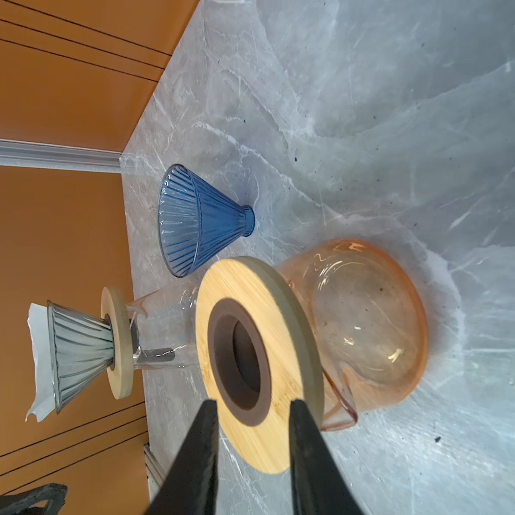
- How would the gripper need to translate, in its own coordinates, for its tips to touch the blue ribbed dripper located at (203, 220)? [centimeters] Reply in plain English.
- The hand-frame displacement from the fingertips to the blue ribbed dripper located at (203, 220) is 4.1cm left, 0.2cm up and 15.6cm forward.
